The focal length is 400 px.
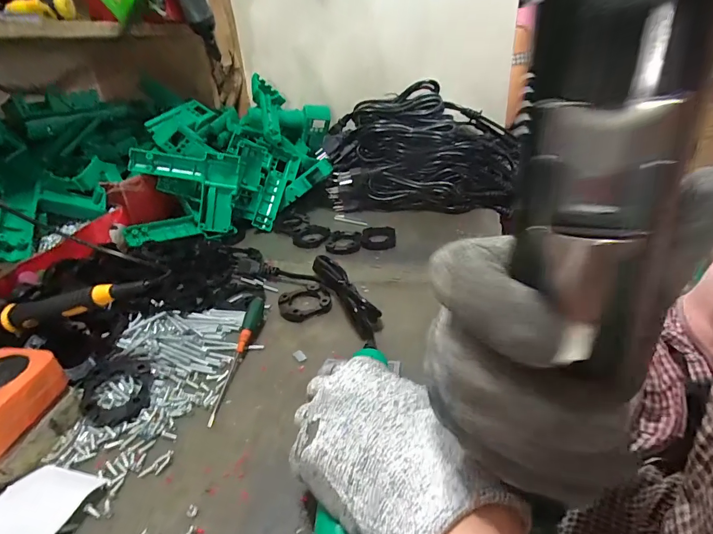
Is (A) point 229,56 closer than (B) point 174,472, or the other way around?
(B) point 174,472

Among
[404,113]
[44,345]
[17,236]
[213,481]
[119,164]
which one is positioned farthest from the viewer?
[404,113]

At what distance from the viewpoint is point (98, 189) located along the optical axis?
0.54 meters

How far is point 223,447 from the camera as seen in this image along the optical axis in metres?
0.31

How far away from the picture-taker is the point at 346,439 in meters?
0.21

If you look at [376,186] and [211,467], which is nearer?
[211,467]

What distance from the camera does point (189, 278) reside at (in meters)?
0.50

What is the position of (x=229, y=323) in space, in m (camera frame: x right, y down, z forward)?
(-0.137, 0.061, 0.431)

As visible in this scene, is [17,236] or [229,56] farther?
[229,56]

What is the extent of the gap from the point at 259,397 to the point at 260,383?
0.02 m

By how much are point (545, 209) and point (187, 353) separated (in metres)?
0.57

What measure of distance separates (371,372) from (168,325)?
26.8 centimetres

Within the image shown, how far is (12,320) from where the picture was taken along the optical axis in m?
0.34

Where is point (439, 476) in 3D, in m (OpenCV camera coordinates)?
(0.036, 0.091, 0.175)

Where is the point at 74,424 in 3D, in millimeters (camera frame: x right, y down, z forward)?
(-229, 127, 325)

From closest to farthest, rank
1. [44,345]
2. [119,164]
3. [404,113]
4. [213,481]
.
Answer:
[213,481] → [44,345] → [119,164] → [404,113]

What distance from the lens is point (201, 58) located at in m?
0.72

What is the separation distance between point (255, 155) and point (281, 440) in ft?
1.52

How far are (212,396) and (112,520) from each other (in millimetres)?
106

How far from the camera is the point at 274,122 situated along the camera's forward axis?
0.70 meters

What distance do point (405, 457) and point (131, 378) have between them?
0.924 feet

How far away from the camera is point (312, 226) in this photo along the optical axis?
62.9 centimetres

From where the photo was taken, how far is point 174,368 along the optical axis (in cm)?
37.7
